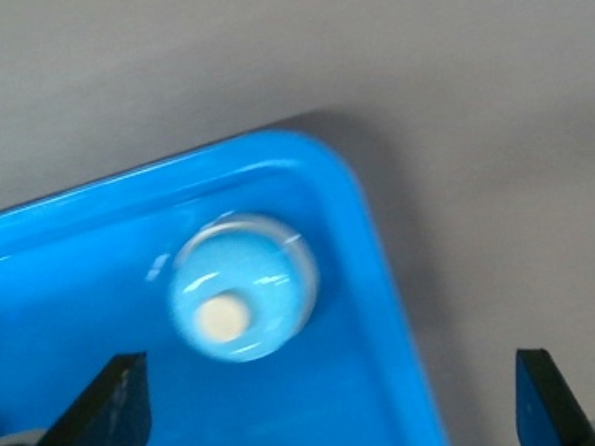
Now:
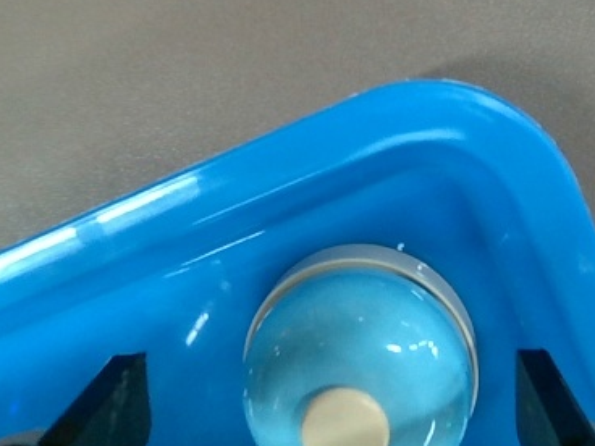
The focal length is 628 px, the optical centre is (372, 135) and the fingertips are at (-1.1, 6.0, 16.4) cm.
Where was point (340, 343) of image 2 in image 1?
[227, 273]
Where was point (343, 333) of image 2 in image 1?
[230, 268]
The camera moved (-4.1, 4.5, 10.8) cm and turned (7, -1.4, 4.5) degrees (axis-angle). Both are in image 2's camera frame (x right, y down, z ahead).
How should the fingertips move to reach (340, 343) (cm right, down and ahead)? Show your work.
Match in image 1: (227, 273)
Lens distortion: small
With the camera's turn undone = (227, 273) rotated by (-7, 1.4, -4.5) degrees = (253, 366)
Disparity in x = 253 - 340 = -87 px
Pixels from centre = 253 - 372 = -119 px
Depth = (focal length * move right - pixels from centre * move ahead) / disparity = (628 * (-4.1) - (-119) * 10.8) / (-87) = (-2574.8 - (-1285.2)) / (-87) = -1289.6 / (-87) = 14.8 cm
Right of the camera = (x - centre x) * depth / focal length = (340 - 372) * 14.8 / 628 = -0.8 cm
Down from the camera = (y - centre y) * depth / focal length = (343 - 135) * 14.8 / 628 = 4.9 cm
From the fingertips = (right, down, depth) - fingertips = (-0.8, 4.9, 14.8) - (-1.1, 6.0, 16.4) = (0.3, -1.1, -1.6) cm
Is that point where the fingertips would close? maybe
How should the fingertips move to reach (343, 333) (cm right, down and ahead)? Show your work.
Match in image 1: (230, 268)
Lens distortion: small
With the camera's turn undone = (230, 268) rotated by (-7, 1.4, -4.5) degrees = (256, 360)
Disparity in x = 256 - 343 = -87 px
Pixels from centre = 256 - 372 = -116 px
Depth = (focal length * move right - pixels from centre * move ahead) / disparity = (628 * (-4.1) - (-116) * 10.8) / (-87) = (-2574.8 - (-1252.8)) / (-87) = -1322 / (-87) = 15.2 cm
Right of the camera = (x - centre x) * depth / focal length = (343 - 372) * 15.2 / 628 = -0.7 cm
Down from the camera = (y - centre y) * depth / focal length = (333 - 135) * 15.2 / 628 = 4.8 cm
From the fingertips = (right, down, depth) - fingertips = (-0.7, 4.8, 15.2) - (-1.1, 6.0, 16.4) = (0.4, -1.2, -1.2) cm
Is that point where the fingertips would close? maybe
